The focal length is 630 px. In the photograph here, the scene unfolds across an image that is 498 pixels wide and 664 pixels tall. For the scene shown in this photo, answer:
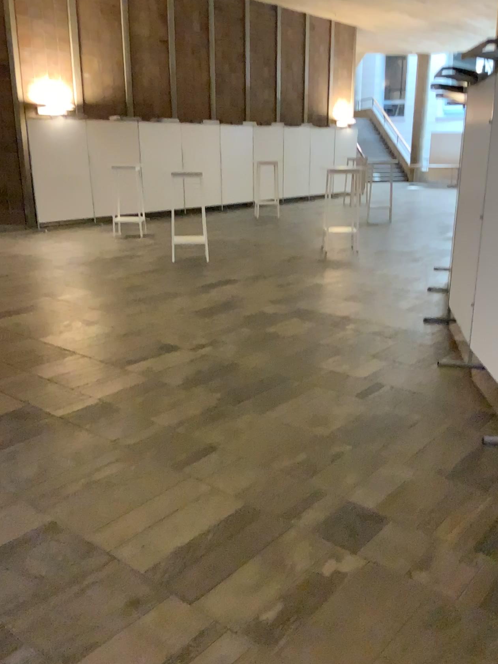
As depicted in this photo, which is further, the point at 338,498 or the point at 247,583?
the point at 338,498

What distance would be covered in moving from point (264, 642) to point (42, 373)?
2782 millimetres

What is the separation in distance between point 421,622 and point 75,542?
1327 mm

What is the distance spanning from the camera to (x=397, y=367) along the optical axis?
439 centimetres

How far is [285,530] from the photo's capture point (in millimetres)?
2579

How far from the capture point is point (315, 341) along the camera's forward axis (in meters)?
4.93

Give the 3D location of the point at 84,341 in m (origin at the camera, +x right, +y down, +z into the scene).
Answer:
(-1.28, 0.07, 4.92)

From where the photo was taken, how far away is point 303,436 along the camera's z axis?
11.1ft

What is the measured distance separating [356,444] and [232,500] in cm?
83

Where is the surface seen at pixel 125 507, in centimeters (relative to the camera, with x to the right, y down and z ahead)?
(-53, 76, 274)

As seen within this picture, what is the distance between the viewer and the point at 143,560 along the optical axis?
7.84ft

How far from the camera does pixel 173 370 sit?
4.34 meters

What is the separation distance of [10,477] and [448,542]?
78.5 inches

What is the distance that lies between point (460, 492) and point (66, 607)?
1730 mm

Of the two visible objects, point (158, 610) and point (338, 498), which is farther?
point (338, 498)

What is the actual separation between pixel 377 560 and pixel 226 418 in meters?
1.40

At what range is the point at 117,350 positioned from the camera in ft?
15.5

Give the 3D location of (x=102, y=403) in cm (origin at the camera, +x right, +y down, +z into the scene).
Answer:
(-88, 43, 380)

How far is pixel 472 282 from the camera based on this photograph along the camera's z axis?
417 centimetres

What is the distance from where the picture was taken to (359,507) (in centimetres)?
275
